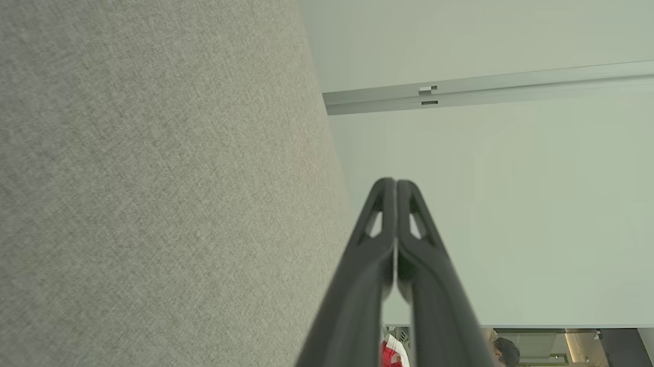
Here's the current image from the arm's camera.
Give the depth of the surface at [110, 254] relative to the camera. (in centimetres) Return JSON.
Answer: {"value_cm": 14.8}
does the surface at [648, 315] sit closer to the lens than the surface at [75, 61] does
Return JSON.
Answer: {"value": false}
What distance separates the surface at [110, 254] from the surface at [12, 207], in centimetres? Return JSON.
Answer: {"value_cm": 3.7}
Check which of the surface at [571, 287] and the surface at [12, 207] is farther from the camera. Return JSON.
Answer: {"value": "surface at [571, 287]"}
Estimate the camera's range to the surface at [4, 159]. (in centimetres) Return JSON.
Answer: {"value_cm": 11.7}
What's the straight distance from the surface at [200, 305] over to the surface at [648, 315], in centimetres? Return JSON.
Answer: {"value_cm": 133.9}
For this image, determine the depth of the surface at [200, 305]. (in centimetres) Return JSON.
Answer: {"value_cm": 19.0}
